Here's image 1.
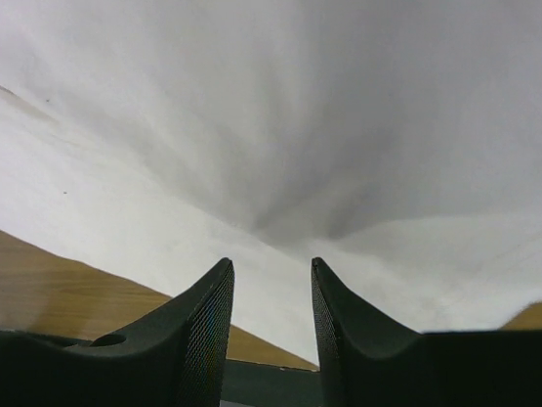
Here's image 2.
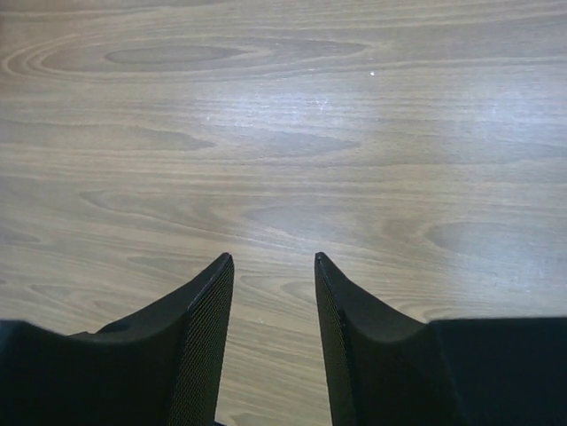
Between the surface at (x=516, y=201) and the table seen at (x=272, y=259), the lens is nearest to the surface at (x=516, y=201).
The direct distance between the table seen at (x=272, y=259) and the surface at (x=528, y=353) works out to 30.0cm.
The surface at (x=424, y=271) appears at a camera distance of 28.1cm.
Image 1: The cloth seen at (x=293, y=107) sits 12.5cm from the camera.
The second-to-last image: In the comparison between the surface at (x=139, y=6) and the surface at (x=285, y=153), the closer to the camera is the surface at (x=139, y=6).
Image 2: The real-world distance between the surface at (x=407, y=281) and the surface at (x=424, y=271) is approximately 1.6cm.
